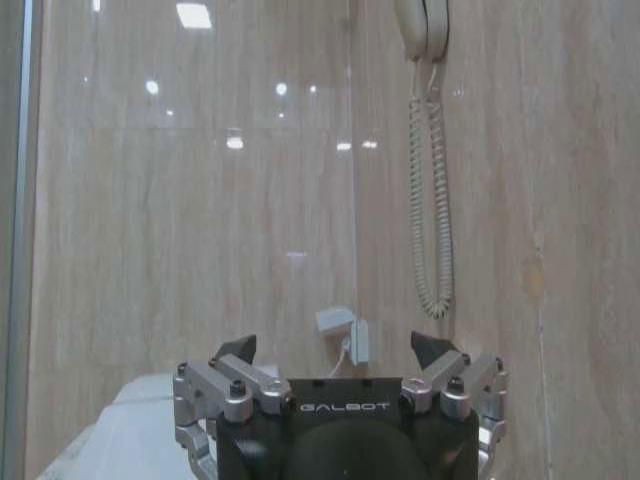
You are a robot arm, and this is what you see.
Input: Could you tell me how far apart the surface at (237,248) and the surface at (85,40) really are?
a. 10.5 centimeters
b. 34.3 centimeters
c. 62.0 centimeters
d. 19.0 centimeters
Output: c.
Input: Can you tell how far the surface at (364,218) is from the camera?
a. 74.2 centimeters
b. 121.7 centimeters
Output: a.
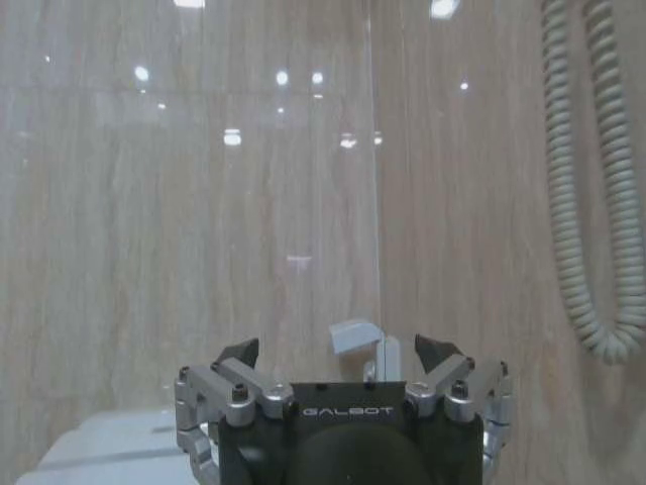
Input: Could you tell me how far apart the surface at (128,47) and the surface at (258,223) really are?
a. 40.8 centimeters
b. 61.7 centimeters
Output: a.
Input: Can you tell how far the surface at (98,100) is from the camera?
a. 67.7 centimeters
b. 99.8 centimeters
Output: a.
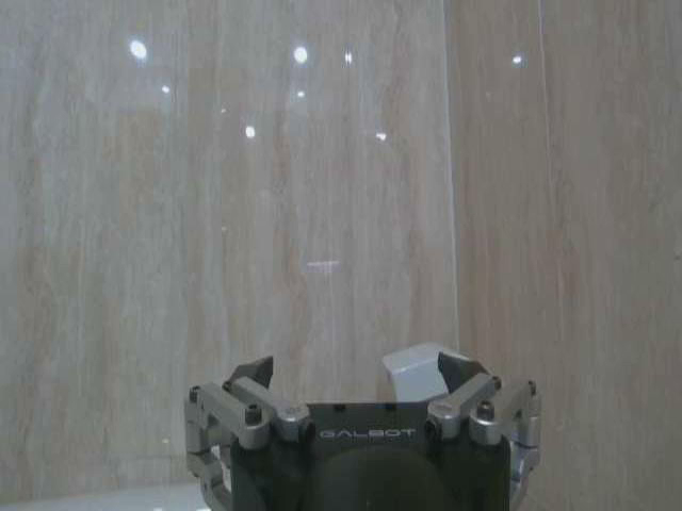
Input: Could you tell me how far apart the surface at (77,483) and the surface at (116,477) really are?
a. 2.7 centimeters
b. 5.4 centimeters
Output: b.
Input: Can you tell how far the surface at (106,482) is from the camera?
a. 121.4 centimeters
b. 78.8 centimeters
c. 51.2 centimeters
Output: c.
